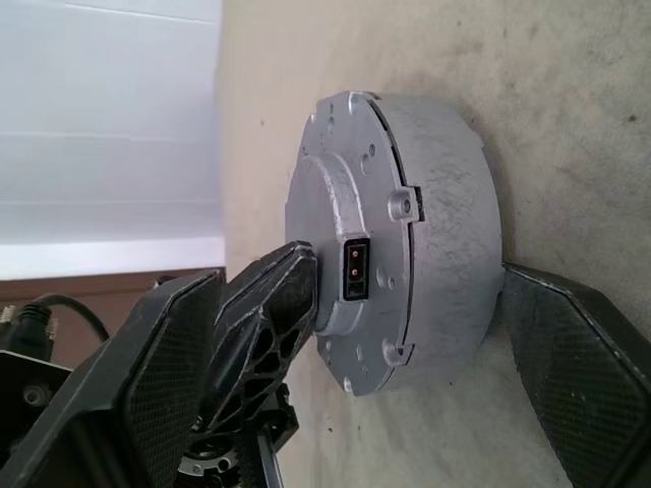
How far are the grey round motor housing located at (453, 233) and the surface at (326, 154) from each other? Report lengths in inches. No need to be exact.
2

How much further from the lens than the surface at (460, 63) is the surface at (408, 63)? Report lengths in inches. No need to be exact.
1

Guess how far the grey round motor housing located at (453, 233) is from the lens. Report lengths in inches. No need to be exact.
4

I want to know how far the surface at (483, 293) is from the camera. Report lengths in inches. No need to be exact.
4

